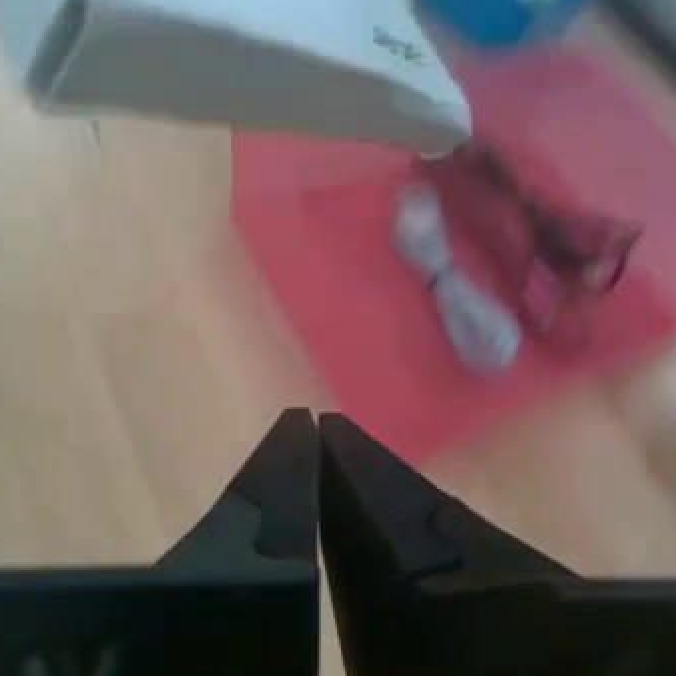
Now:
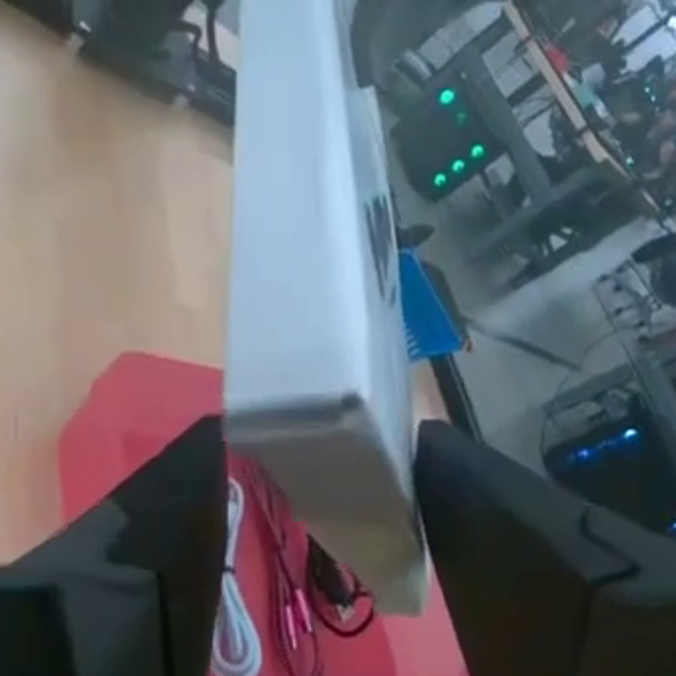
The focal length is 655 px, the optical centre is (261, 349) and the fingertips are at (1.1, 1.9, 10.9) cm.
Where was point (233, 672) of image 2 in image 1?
[489, 354]
